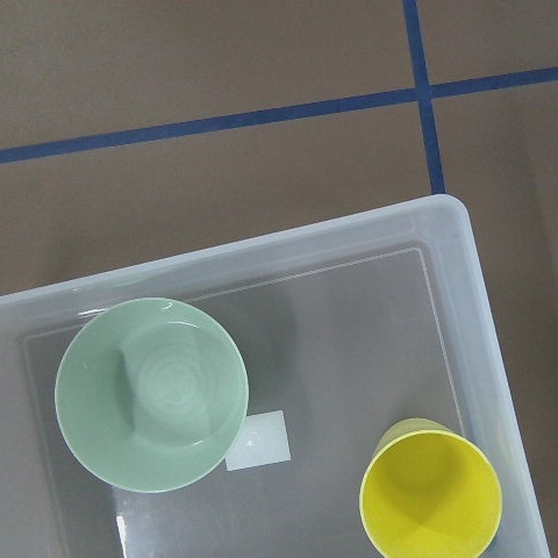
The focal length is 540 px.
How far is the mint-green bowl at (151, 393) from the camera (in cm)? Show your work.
Real size ≈ 12.2 cm
Opposite edges: (151, 298), (151, 493)
Size in the image = 493 - 298 = 195 px
Distance = focal length × real size / size in the image = 540 × 12.2 / 195 = 33.8 cm
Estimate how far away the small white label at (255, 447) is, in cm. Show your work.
Real size ≈ 3.4 cm
Opposite edges: (250, 416), (259, 465)
Size in the image = √((259 - 250)² + (465 - 416)²) = 50 px
Distance = focal length × real size / size in the image = 540 × 3.4 / 50 = 36.7 cm
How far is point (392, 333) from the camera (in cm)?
37.9
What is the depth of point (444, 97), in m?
0.387
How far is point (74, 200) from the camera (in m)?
0.386
